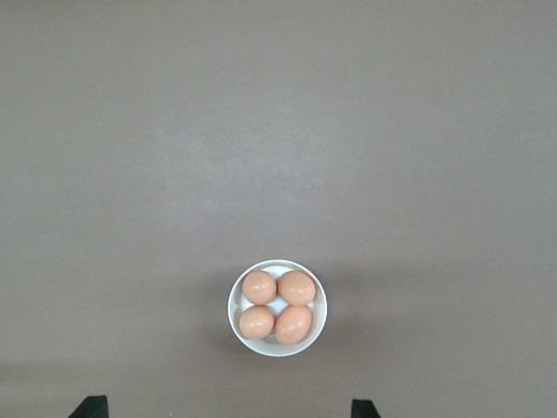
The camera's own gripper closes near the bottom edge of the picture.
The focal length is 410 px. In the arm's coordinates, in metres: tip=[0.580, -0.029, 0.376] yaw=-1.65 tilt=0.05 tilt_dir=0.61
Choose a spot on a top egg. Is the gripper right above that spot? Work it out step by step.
Top egg: pixel (259, 287)
Where the gripper would land: (257, 286)
Gap right in the image ≈ 0.002 m
Gap up in the image ≈ -0.001 m
Image right, in the arm's axes = (cos(yaw), sin(yaw)) = (cos(-1.65), sin(-1.65)) = (-0.079, -0.997)
Image up, in the arm's axes = (-sin(yaw), cos(yaw)) = (0.997, -0.079)
Move = gap right × image right + gap up × image up = 0.002 × (-0.079, -0.997) + (-0.001) × (0.997, -0.079) = (-0.001, -0.002) m
Goal = tip + move = (0.580, -0.029) + (-0.001, -0.002) = (0.579, -0.031) m
Length of the move = √((-0.001)² + (-0.002)²) = 0.002 m
Lined up (within 0.02 m)? 0.002 < 0.02, so yes
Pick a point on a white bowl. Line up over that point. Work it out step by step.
White bowl: pixel (271, 347)
Where the gripper would land: (257, 286)
Gap right in the image ≈ 0.015 m
Gap up in the image ≈ -0.078 m
Image right, in the arm's axes = (cos(yaw), sin(yaw)) = (cos(-1.65), sin(-1.65)) = (-0.079, -0.997)
Image up, in the arm's axes = (-sin(yaw), cos(yaw)) = (0.997, -0.079)
Move = gap right × image right + gap up × image up = 0.015 × (-0.079, -0.997) + (-0.078) × (0.997, -0.079) = (-0.079, -0.009) m
Goal = tip + move = (0.580, -0.029) + (-0.079, -0.009) = (0.501, -0.038) m
Length of the move = √((-0.079)² + (-0.009)²) = 0.080 m
Lined up before moving (within 0.02 m)? 0.080 ≥ 0.02, so no
